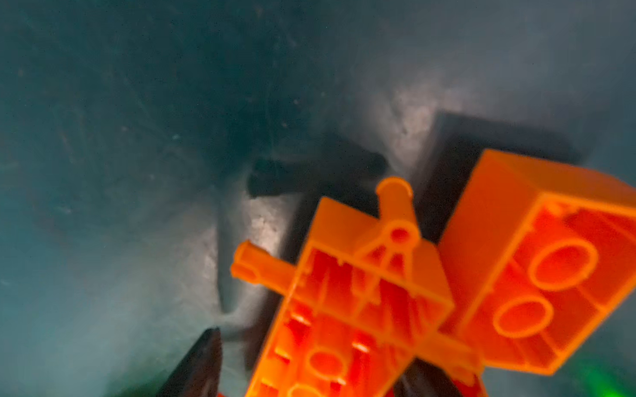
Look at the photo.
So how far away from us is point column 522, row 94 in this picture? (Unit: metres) Close to 0.072 m.
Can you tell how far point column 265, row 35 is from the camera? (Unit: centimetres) Maybe 6.1 cm.
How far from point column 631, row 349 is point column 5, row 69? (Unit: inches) approx 8.6 in
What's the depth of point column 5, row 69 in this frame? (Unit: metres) I'd say 0.060 m.
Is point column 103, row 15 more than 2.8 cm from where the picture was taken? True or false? true
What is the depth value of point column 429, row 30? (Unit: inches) Close to 2.5 in.
